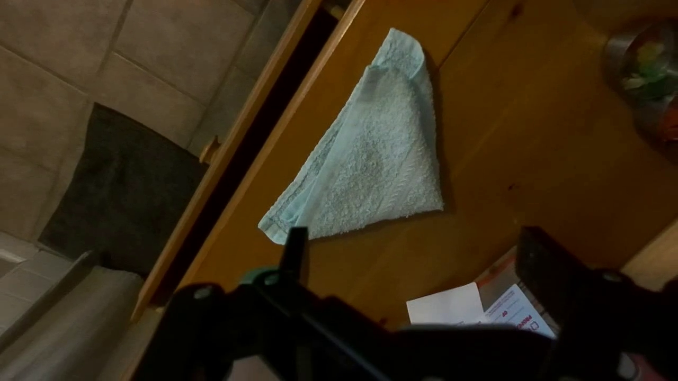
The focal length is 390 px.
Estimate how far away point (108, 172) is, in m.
1.345
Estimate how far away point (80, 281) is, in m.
1.345
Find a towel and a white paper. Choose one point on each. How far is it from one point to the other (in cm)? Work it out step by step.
Towel: pixel (366, 181), depth ≈ 37.0 cm
White paper: pixel (448, 307), depth ≈ 41.1 cm
Offset in the image plane ≈ 16.0 cm
Depth offset = 41.1 − 37.0 = 4.1 cm
Distance = √(offset in the image plane² + depth offset²) = √(16.0² + 4.1²) = 16.5 cm
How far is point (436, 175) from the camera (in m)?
0.373
